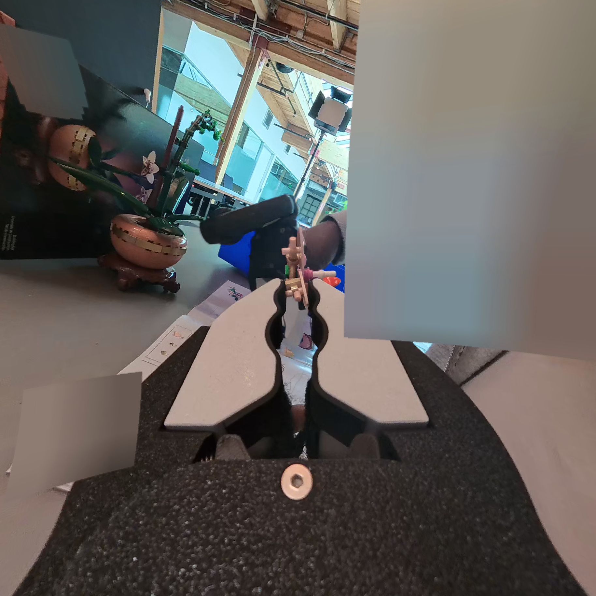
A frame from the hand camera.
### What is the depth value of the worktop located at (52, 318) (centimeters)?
~20.8 cm

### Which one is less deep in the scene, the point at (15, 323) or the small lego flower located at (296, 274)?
the small lego flower located at (296, 274)

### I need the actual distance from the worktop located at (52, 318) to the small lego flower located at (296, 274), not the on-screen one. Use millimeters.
~209 mm

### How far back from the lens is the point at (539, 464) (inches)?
~6.9 in

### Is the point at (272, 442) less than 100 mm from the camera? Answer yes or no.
no

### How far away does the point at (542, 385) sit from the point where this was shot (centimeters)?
~20.8 cm

